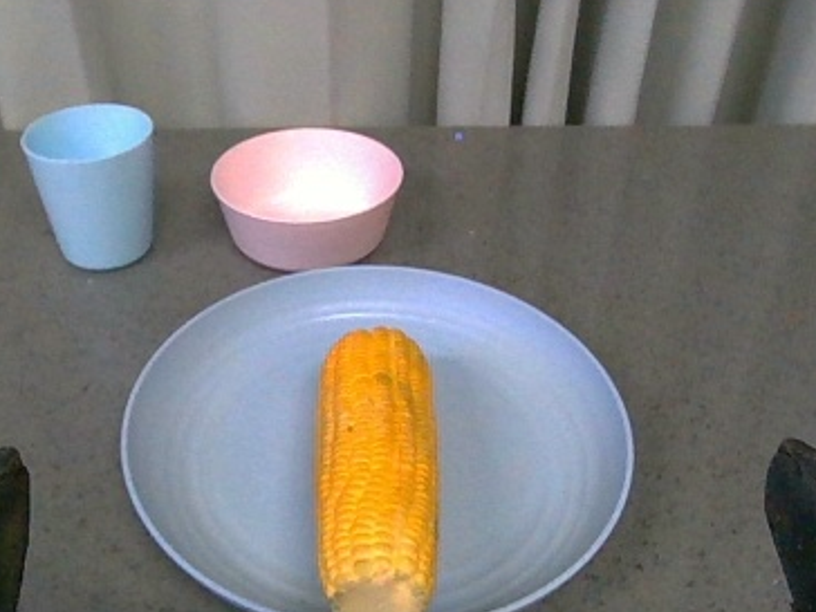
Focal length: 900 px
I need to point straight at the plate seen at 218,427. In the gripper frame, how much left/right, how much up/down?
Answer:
left by 58 millimetres, then down by 209 millimetres
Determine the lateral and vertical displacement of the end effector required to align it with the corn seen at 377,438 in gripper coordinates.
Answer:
right by 13 millimetres, then down by 160 millimetres
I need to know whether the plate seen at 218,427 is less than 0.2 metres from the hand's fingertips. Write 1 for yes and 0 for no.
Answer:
0
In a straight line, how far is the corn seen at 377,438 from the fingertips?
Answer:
about 249 millimetres
